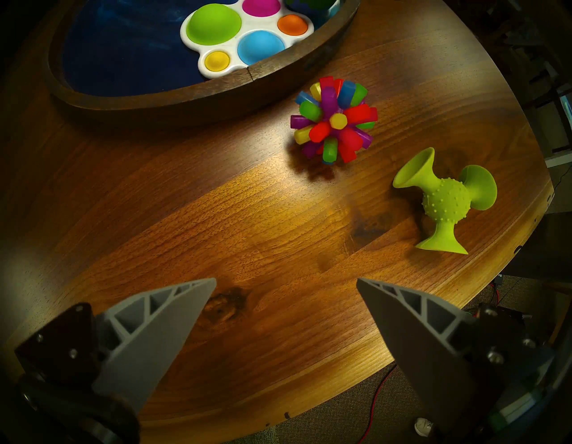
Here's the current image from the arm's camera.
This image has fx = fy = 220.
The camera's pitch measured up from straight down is 6°.
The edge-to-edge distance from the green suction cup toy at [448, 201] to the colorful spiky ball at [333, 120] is 4.9 cm.
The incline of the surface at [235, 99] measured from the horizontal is 87°.
